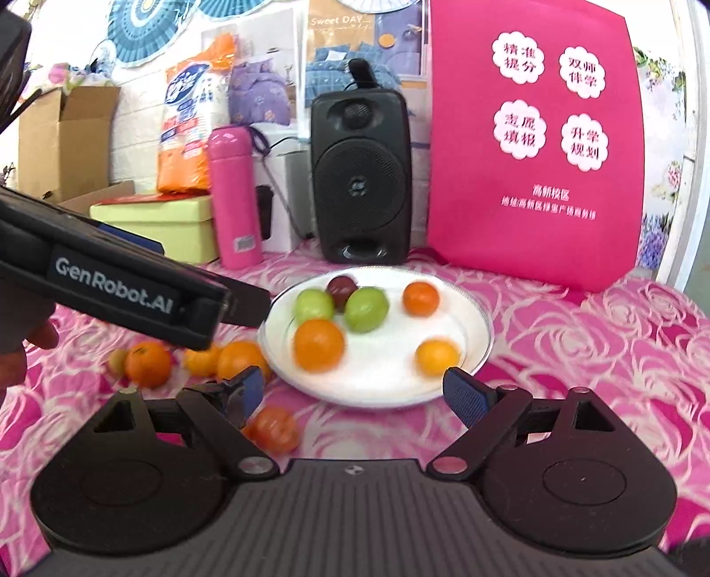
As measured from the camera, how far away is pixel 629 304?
1.077 ft

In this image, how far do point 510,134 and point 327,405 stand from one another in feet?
1.142

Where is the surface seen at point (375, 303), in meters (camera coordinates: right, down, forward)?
(0.019, 0.014, 0.297)

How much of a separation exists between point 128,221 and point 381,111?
42.0cm

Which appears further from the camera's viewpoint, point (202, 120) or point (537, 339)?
point (202, 120)

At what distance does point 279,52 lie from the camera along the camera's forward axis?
0.425 m

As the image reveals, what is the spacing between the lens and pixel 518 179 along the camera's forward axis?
1.131 feet

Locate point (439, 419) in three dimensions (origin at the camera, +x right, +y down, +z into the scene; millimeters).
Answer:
(61, 94, 218)

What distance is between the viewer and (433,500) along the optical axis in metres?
0.047

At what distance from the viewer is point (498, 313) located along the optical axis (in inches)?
12.80

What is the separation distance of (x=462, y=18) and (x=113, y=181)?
2.518 feet

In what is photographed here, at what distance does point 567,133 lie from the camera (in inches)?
12.10

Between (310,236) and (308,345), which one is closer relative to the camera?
(308,345)

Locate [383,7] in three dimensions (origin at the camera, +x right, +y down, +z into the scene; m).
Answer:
(0.043, -0.425, 0.365)

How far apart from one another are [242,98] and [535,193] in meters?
0.479

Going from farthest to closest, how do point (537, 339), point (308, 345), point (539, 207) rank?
point (539, 207) → point (537, 339) → point (308, 345)

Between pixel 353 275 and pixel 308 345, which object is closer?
pixel 308 345

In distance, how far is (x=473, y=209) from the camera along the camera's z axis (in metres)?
0.369

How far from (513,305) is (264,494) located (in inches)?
13.65

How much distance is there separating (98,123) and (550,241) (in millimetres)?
855

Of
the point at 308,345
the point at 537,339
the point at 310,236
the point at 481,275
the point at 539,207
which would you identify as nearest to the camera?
the point at 308,345

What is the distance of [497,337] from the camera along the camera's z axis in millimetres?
293

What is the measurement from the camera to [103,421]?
60 mm
